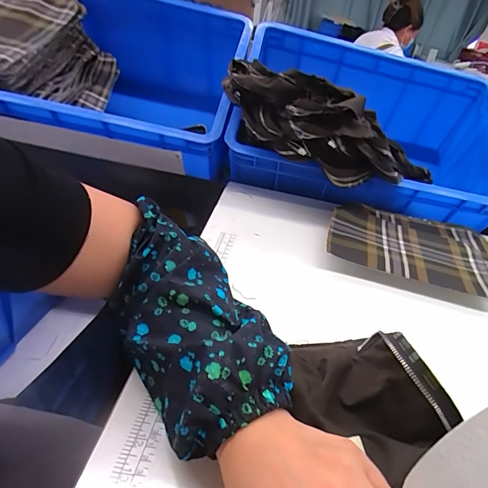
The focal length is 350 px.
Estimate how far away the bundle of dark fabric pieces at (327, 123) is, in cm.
56.5
